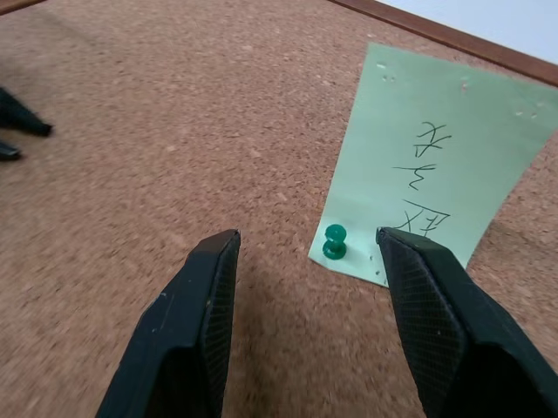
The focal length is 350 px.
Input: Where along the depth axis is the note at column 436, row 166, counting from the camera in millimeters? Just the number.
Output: 103
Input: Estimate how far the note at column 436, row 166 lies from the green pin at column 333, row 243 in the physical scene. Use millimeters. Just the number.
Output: 39
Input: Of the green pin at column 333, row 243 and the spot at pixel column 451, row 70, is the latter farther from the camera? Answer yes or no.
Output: No
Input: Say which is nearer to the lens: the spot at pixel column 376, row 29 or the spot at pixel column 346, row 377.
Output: spot at pixel column 346, row 377
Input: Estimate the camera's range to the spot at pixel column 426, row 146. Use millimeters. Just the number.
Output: 101
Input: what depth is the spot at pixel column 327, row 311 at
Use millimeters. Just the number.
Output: 105
